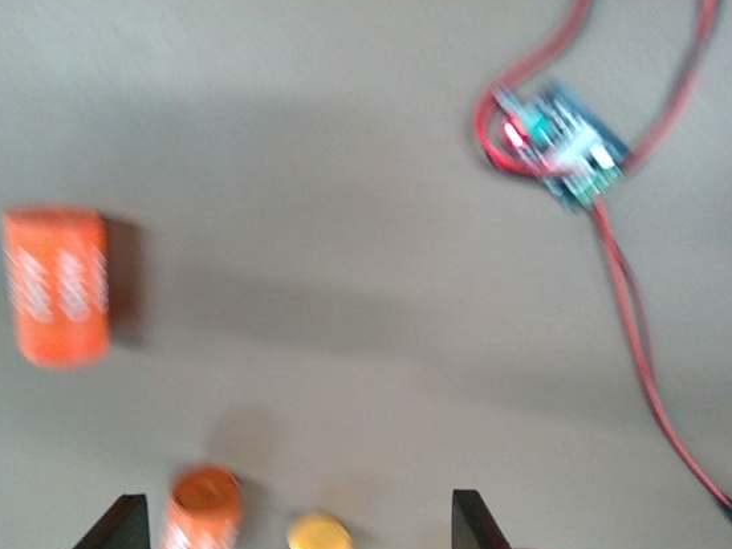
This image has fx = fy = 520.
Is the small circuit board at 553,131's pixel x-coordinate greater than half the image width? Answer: Yes
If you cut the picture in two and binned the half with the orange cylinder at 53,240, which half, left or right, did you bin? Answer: Left
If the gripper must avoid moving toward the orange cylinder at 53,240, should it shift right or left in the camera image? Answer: Right
